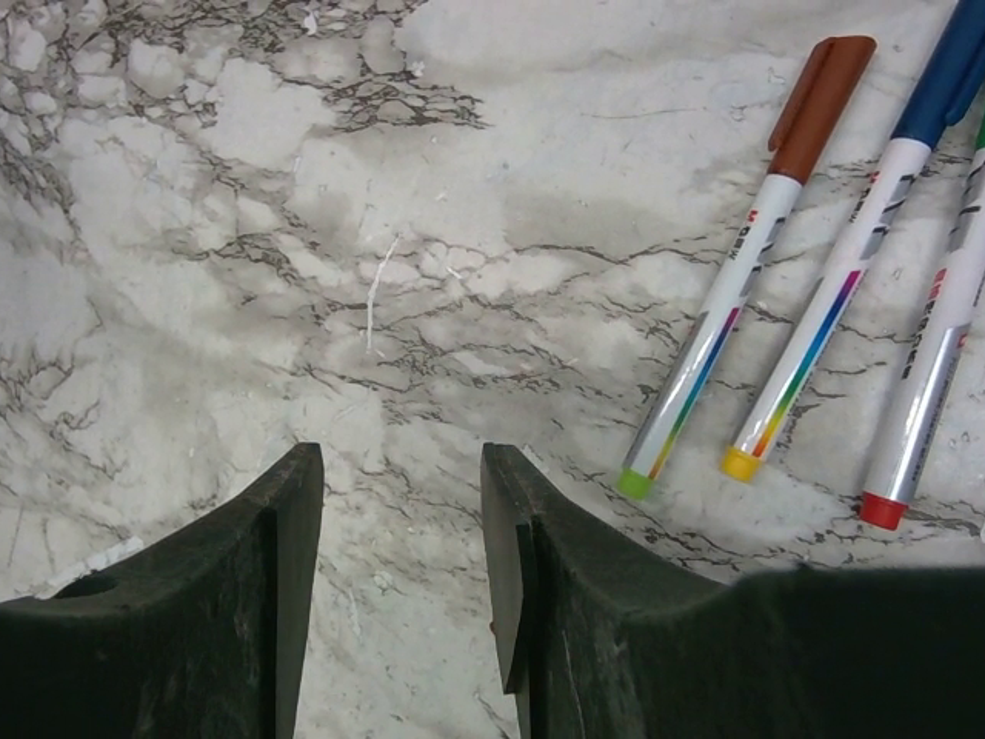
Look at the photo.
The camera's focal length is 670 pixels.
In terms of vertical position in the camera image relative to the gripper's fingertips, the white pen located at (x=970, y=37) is further up.
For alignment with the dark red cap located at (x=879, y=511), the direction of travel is right.
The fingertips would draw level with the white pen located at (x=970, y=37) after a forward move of 9.0 cm.
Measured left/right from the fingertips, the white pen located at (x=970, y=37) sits 14.5 cm to the right.
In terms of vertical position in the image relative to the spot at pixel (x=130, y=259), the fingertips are further down.
